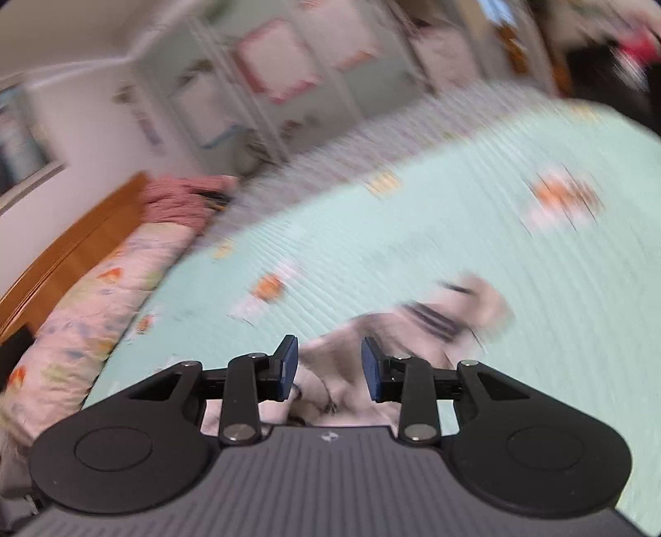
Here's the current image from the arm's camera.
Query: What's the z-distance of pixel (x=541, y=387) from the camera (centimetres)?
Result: 21.4
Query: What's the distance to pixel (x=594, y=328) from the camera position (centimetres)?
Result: 21.5
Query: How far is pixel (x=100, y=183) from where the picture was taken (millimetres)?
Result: 1571
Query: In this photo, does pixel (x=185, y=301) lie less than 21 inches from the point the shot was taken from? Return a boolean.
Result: false
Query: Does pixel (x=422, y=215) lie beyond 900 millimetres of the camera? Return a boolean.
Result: false
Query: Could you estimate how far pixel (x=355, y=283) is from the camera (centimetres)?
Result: 48.8
